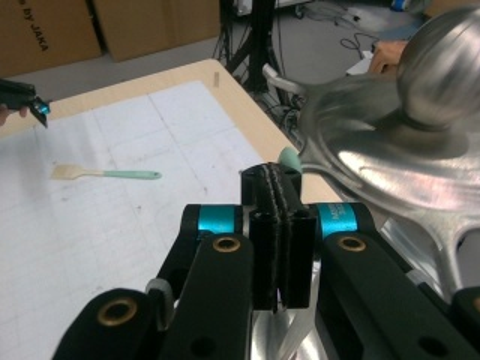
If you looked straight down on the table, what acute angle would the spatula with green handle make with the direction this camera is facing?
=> 88°
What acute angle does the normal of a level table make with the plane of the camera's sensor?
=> 51°
